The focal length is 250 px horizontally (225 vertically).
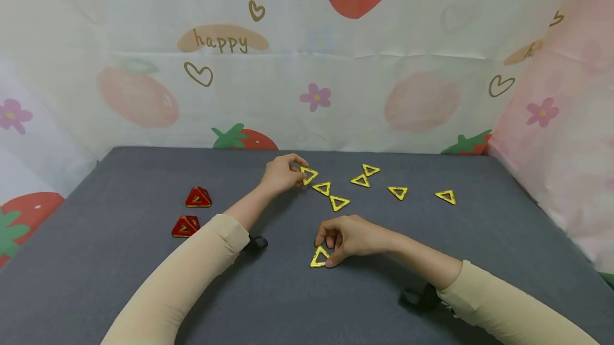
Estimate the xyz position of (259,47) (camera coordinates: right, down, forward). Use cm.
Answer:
(-9.3, -25.3, 44.8)

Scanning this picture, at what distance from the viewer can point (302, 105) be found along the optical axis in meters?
0.56

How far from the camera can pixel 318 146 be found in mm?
645

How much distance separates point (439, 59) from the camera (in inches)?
18.72

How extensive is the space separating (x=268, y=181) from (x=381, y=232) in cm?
20.1

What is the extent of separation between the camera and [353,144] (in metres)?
0.64

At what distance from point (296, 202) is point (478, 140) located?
498 millimetres

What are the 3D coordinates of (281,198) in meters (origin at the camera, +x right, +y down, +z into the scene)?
(-0.061, 0.062, 0.527)

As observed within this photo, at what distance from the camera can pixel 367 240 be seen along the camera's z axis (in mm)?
370

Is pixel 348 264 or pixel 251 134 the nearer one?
pixel 348 264

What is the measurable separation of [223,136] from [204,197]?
0.19 meters

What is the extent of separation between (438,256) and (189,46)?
1.827 ft

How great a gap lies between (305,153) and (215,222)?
1.167 feet

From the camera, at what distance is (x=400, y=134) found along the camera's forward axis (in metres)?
0.61

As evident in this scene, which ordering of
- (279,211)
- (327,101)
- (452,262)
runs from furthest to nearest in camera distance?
(327,101), (279,211), (452,262)

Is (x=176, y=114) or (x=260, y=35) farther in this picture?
(x=176, y=114)

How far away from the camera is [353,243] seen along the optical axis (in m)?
0.38

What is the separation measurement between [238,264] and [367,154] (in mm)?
428

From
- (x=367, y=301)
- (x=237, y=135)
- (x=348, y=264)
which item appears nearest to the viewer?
(x=367, y=301)

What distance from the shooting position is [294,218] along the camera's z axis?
489mm

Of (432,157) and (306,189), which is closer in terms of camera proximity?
(306,189)

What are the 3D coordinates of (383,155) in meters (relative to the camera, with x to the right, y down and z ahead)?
(0.195, -0.049, 0.653)

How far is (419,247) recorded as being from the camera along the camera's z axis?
34.5 cm
